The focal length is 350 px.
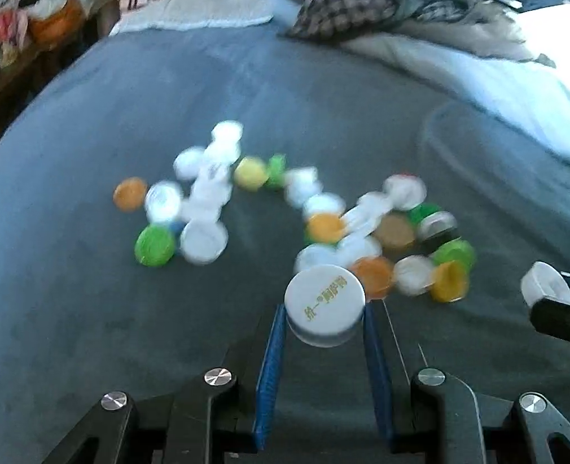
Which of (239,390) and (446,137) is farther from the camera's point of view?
(446,137)

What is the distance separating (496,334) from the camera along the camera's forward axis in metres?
0.211

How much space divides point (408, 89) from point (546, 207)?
12.41 inches

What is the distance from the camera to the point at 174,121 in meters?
0.380

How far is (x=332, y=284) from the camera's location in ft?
0.402

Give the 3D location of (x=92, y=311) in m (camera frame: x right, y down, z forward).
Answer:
(-0.132, 0.054, 0.207)

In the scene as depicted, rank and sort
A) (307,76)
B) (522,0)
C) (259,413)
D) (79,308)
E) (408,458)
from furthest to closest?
(522,0), (307,76), (79,308), (408,458), (259,413)

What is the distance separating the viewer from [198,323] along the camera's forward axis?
8.29 inches

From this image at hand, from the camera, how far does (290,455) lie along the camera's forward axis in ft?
0.504

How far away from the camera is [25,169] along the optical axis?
0.303m

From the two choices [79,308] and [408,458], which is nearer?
[408,458]

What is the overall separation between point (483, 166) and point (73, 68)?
2.224 ft

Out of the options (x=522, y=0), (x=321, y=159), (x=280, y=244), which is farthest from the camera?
(x=522, y=0)

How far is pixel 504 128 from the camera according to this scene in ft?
1.624

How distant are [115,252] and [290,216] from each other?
14.6 cm

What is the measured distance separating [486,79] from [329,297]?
25.30 inches

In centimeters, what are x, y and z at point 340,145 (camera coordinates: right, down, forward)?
(6.2, -9.7, 37.8)

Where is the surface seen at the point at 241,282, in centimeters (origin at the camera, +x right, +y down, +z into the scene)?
(-3.0, 3.5, 23.5)

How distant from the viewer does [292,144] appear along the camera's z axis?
369 mm

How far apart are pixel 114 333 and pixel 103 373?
29 mm

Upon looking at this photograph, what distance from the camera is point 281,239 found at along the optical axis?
0.267 m

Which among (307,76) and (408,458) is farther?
(307,76)

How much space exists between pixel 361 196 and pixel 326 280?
20.8 centimetres
